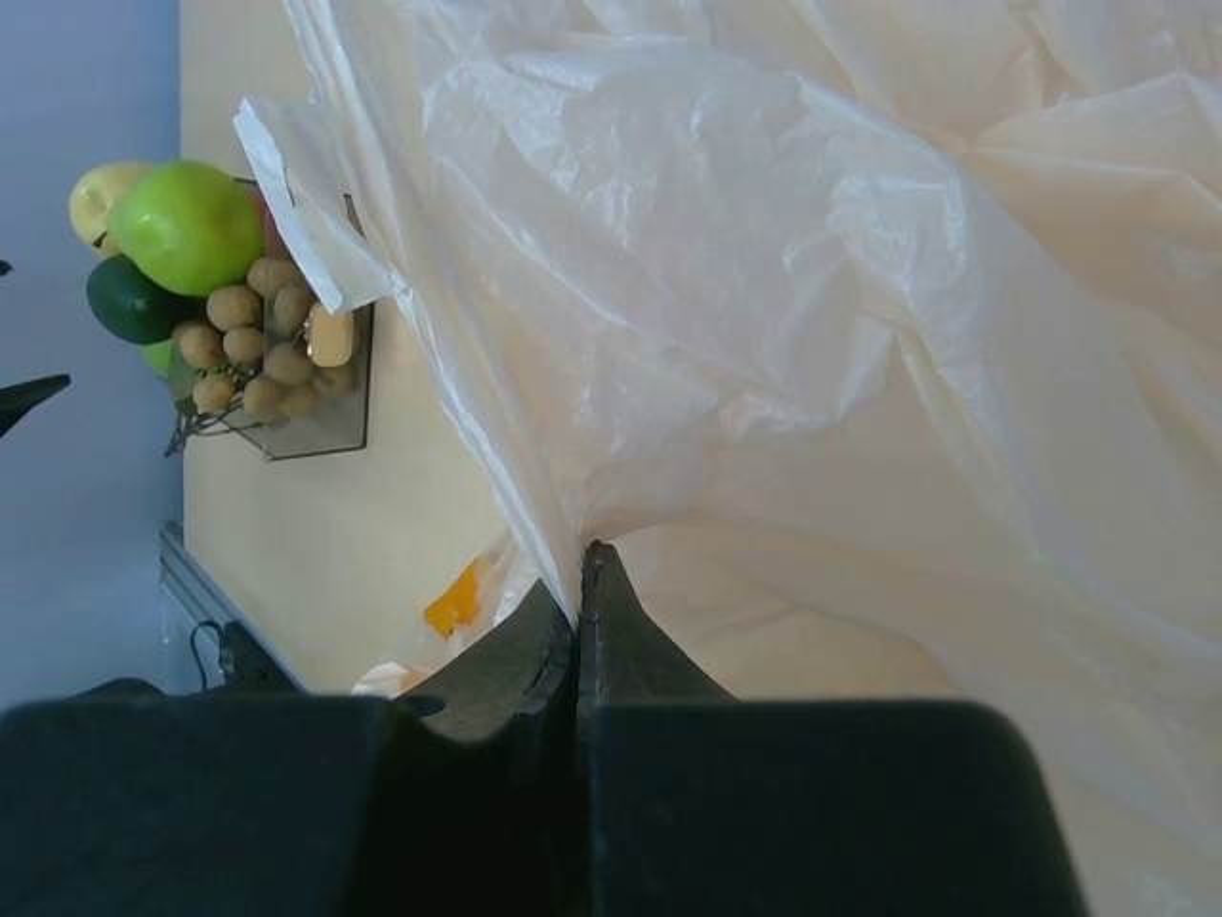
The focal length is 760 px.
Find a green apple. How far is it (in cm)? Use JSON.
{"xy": [188, 224], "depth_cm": 41.6}
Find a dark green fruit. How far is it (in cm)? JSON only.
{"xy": [142, 314], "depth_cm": 45.4}
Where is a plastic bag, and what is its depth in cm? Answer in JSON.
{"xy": [816, 300], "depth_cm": 22.2}
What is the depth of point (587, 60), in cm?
22.1
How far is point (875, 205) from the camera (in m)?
0.219
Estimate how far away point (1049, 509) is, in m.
0.217
